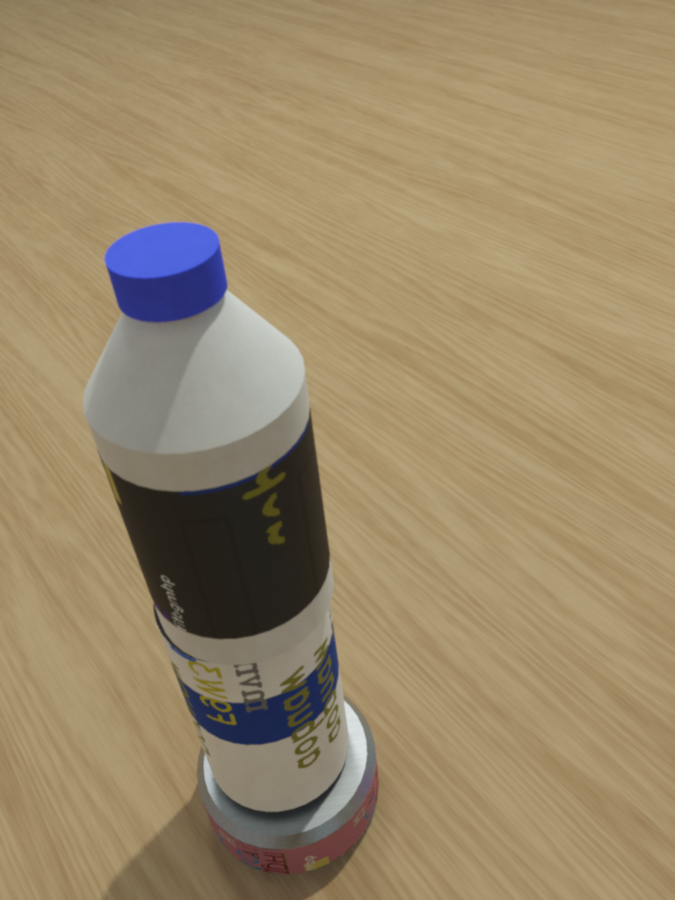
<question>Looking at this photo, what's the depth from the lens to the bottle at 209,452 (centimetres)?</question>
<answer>22.2 cm</answer>
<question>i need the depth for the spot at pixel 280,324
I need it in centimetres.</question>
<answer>73.5 cm</answer>
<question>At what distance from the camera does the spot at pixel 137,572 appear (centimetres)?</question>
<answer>53.0 cm</answer>
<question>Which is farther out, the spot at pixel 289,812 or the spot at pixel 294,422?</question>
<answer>the spot at pixel 289,812</answer>
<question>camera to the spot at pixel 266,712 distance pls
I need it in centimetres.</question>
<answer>31.3 cm</answer>
